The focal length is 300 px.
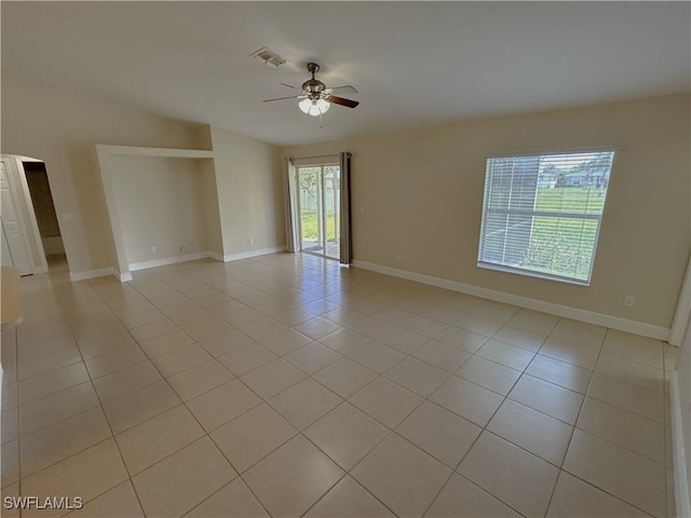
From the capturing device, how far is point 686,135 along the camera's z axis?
2803 mm

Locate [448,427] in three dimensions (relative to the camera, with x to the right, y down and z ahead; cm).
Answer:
(70, 115, 207)

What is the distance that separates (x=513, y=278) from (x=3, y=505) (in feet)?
15.9

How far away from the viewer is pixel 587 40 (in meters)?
2.22

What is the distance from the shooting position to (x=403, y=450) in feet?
6.23

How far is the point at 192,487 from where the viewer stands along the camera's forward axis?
5.50ft

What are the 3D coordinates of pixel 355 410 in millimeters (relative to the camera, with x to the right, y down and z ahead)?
(75, 1110, 2230)

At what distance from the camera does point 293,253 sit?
730 cm

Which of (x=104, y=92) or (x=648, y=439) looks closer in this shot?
(x=648, y=439)

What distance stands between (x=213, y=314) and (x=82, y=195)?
140 inches

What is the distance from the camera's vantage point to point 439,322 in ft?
11.9

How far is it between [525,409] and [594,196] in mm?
2545

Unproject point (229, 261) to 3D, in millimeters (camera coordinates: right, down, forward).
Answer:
(-2450, 57, 6438)

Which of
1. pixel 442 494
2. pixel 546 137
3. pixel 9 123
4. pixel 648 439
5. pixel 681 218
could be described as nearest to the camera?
pixel 442 494

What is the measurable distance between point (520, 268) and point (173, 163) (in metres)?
6.42

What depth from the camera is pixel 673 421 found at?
6.86ft

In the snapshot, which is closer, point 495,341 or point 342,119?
point 495,341

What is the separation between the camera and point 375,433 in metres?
2.03

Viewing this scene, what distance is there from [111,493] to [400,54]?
3698 millimetres

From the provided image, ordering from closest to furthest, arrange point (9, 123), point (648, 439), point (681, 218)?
point (648, 439) < point (681, 218) < point (9, 123)

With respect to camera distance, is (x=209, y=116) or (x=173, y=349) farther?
(x=209, y=116)

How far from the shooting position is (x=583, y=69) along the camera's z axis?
259 cm

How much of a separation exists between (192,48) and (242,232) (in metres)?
4.00
